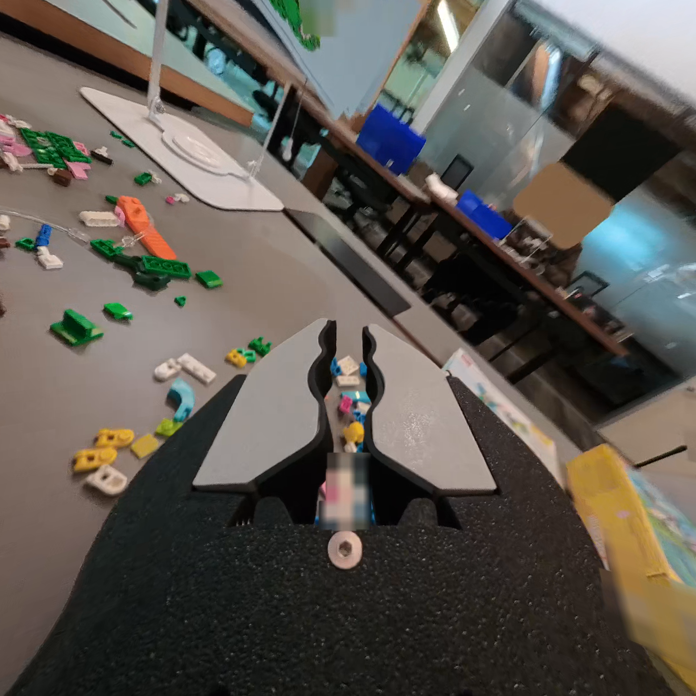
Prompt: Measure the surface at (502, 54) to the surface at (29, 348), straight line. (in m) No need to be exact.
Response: 4.38

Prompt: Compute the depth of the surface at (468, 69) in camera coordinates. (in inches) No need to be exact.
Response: 120

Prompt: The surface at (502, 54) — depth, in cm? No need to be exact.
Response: 292

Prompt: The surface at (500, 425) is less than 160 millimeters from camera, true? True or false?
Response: True.

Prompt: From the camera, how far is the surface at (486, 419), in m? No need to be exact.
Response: 0.08

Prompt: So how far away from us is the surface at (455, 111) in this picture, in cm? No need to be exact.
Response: 321

